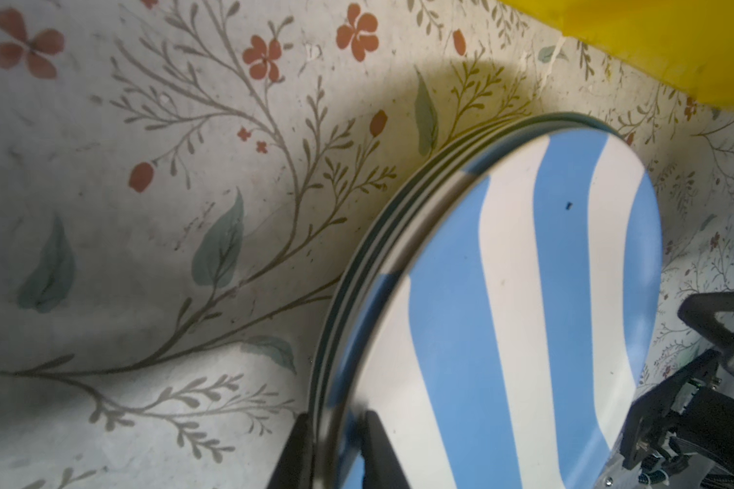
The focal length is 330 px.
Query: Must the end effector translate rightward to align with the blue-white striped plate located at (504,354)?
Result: yes
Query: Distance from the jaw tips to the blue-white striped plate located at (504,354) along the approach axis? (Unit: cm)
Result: 3.9 cm
